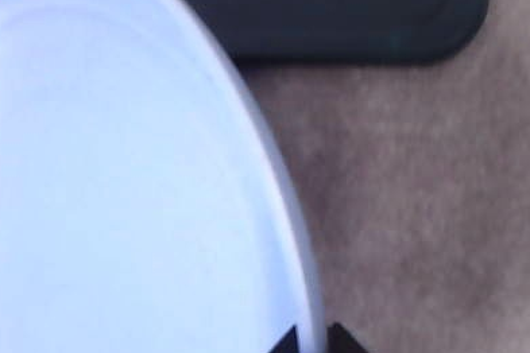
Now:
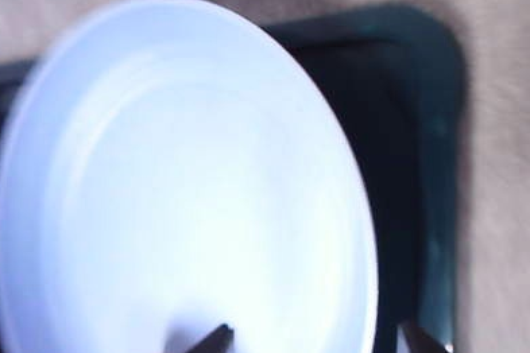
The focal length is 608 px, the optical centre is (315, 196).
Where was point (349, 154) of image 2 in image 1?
out of view
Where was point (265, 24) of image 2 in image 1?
out of view
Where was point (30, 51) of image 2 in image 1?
out of view
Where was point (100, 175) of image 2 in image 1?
out of view
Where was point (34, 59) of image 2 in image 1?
out of view
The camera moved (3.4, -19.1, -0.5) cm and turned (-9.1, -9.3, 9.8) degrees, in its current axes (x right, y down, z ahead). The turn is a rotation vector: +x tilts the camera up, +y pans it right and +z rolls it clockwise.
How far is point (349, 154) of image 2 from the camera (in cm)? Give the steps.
In image 1: out of view, so can't triangulate
Depth by eye: about 18.2 cm
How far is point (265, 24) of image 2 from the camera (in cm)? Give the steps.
In image 1: out of view, so can't triangulate
Depth by eye: about 22.7 cm
